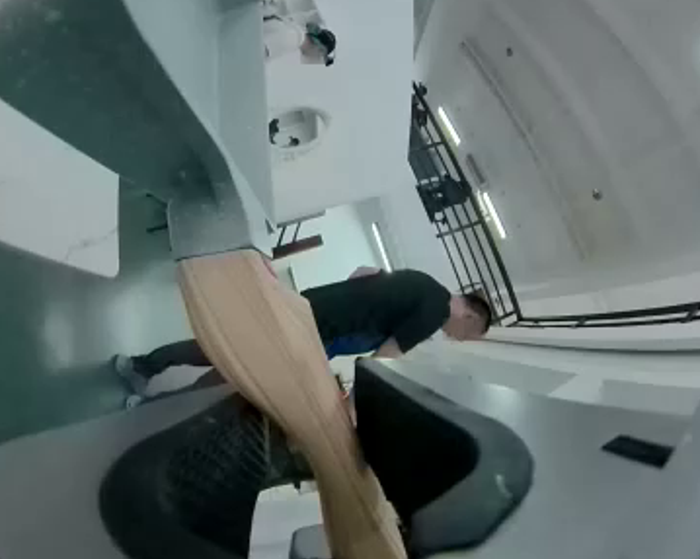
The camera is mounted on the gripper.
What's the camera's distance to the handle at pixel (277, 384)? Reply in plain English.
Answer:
It's about 0.09 m away.
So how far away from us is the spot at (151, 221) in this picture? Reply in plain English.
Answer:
It's about 1.92 m away.
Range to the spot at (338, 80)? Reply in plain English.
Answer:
The camera is 2.46 m from the spot at (338, 80).
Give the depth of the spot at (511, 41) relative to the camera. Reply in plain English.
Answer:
Its depth is about 3.55 m.
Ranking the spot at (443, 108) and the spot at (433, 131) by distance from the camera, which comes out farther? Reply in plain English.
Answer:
That's the spot at (443, 108).
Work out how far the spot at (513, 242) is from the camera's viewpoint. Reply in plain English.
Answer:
Around 4.99 m.
